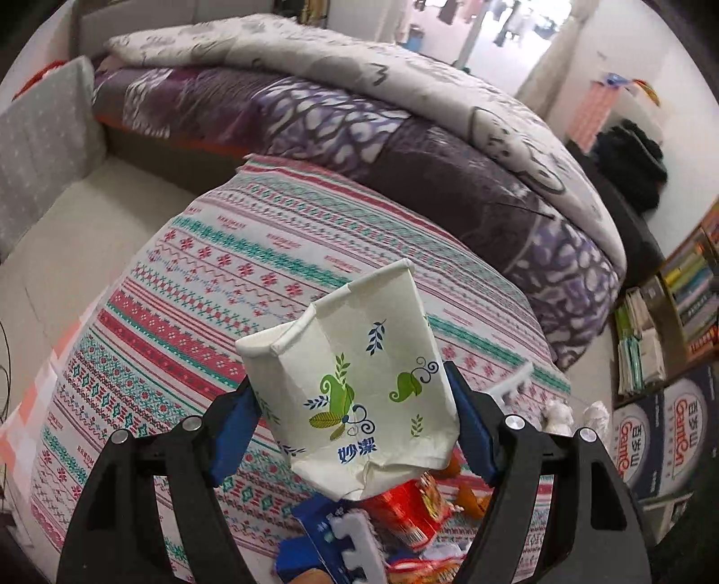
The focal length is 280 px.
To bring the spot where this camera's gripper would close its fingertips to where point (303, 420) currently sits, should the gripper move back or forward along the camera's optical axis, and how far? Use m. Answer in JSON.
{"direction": "back", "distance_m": 0.040}

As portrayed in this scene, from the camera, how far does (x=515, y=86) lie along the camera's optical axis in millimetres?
1438

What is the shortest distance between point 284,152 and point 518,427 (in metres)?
0.47

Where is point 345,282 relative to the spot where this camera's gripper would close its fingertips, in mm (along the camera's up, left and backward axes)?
(51, 8, -155)

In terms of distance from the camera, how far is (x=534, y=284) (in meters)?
0.39

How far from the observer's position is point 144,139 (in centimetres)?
55.6

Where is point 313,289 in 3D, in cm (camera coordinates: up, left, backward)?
(0.8, 4.1, -27.8)

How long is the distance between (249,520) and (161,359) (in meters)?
0.16

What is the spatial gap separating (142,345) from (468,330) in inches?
13.53

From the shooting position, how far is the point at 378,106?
0.40 meters

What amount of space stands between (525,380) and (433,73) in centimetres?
58.9

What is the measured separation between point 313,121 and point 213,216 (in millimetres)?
230

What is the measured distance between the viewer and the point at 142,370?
195 millimetres

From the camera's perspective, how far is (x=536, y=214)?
35.5 cm

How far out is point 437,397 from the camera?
3.62 inches

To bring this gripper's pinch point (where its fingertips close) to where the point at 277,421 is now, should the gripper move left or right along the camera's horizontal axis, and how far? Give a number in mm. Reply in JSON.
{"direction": "left", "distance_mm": 28}

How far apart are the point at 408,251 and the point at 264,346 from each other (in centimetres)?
28.0

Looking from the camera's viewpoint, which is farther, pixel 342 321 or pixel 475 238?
pixel 475 238

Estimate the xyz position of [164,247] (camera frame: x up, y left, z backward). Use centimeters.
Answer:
(5.8, 22.0, -26.3)

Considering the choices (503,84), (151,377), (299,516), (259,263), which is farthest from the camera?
(503,84)

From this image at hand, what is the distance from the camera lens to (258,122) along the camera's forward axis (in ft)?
1.30

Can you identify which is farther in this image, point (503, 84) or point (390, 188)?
point (503, 84)

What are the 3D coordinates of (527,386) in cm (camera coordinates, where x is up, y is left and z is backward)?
(-11.1, -21.6, -28.3)

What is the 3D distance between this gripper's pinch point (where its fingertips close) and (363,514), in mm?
119

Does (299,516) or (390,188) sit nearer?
(299,516)

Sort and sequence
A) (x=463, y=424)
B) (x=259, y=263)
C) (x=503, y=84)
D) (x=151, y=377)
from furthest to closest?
(x=503, y=84) > (x=259, y=263) > (x=151, y=377) > (x=463, y=424)

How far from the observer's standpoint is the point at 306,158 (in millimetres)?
403
